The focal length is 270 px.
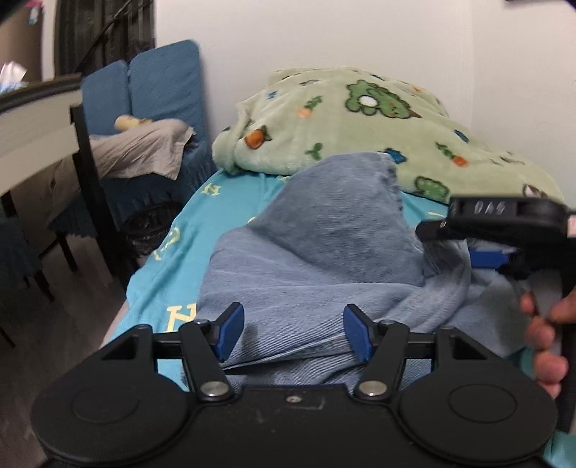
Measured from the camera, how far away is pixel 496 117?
2.563ft

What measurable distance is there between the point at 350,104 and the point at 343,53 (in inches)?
22.70

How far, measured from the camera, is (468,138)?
0.576m

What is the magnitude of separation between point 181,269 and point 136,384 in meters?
0.275

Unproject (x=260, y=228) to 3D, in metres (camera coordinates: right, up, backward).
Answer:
(-0.035, 0.020, -0.277)

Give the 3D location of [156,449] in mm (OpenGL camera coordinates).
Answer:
(-27, -40, -36)

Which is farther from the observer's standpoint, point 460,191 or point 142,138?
point 142,138

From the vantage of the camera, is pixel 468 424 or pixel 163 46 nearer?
pixel 468 424

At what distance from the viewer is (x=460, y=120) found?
983 millimetres

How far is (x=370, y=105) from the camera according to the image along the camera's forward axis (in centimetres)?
54.8

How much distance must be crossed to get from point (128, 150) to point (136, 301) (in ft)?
2.068

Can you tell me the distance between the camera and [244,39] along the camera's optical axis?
2.785 ft

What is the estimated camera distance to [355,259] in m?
0.236

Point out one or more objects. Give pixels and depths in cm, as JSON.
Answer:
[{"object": "turquoise bed sheet", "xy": [187, 238], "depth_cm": 36.6}, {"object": "green cartoon-print blanket", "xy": [378, 133], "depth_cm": 51.3}, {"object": "grey garment", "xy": [144, 151], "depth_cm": 66.7}]

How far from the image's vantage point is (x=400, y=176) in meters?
0.469

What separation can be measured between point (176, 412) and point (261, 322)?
10.9 centimetres

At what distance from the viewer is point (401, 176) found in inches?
18.46

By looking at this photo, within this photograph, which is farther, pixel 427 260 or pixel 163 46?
pixel 163 46
